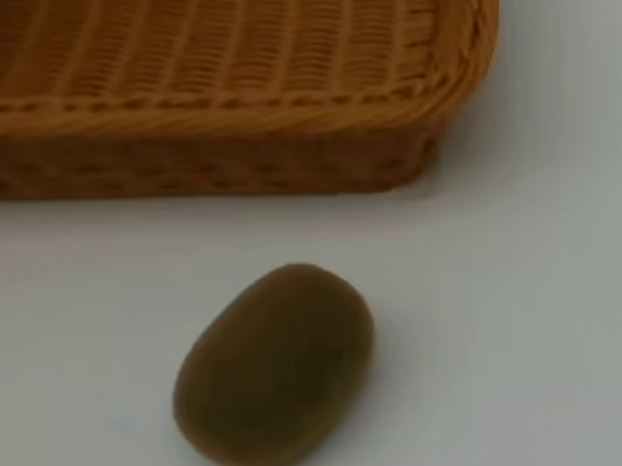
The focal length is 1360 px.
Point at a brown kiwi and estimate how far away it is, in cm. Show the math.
Pixel: (271, 368)
Endpoints: (198, 451), (358, 291)
Apparent span = sqrt((358 - 198)^2 + (451 - 291)^2) = 226 px
Physical span: about 8.0 cm
Depth = focal length * physical span / apparent span = 1360 * 8.0 / 226 = 48.1 cm
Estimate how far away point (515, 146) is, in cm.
56.9
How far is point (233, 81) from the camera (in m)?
0.62
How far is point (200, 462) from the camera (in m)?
0.47
